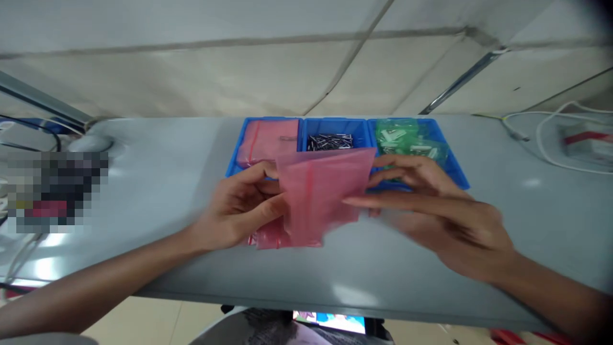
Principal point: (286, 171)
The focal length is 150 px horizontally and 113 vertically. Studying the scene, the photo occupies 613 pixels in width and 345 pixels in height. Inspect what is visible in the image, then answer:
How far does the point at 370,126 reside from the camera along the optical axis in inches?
9.04

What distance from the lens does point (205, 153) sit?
281mm

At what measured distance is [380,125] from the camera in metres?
0.23

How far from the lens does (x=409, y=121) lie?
0.23 metres

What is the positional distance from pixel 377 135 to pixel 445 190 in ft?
0.43

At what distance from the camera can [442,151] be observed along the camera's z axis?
0.20 meters

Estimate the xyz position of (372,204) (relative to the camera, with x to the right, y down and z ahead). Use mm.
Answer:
(69, 35, 121)

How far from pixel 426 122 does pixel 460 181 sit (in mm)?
128

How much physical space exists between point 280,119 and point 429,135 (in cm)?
22.8

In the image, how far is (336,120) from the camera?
0.797 feet

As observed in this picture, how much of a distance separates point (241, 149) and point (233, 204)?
11.6 centimetres

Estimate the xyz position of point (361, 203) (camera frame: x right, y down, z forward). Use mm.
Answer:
(62, 36, 124)

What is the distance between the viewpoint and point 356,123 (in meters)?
0.24

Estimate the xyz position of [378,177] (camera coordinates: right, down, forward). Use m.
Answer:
(0.098, 0.010, 0.162)

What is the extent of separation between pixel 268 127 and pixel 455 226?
24.9 centimetres

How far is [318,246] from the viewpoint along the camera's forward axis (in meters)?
0.20

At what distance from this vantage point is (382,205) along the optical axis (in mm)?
117
